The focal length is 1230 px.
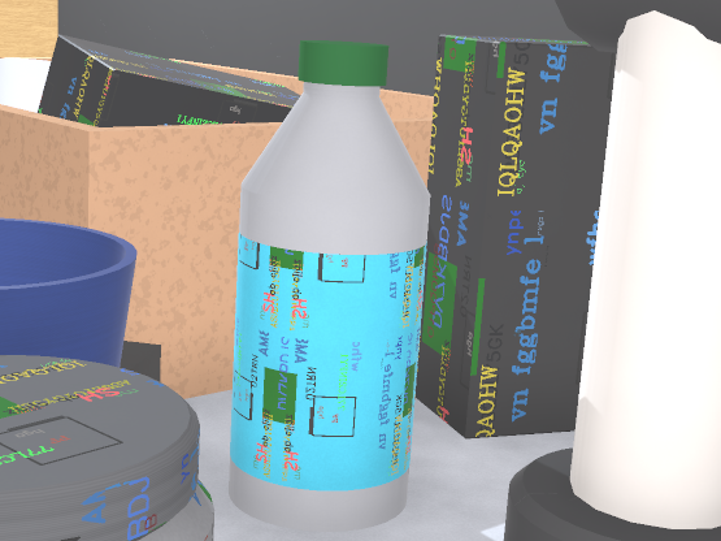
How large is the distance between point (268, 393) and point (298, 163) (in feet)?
0.26

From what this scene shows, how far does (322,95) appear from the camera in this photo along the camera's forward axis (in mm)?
407

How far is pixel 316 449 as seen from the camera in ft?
1.35

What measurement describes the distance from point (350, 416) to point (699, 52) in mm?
164

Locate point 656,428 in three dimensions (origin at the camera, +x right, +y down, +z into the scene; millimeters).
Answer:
(84, 45, 350)

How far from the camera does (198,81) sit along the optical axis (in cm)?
65.0

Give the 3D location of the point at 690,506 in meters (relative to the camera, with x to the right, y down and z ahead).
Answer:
(0.095, 0.068, 0.354)

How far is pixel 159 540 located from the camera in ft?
0.73

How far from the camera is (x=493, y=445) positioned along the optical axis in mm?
511

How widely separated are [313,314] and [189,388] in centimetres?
15.9

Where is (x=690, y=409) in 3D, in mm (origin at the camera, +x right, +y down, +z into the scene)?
(93, 39, 346)

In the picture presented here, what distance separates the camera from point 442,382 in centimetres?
53.6

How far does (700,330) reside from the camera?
1.120ft

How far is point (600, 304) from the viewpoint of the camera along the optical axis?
360 millimetres

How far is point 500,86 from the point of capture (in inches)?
19.06
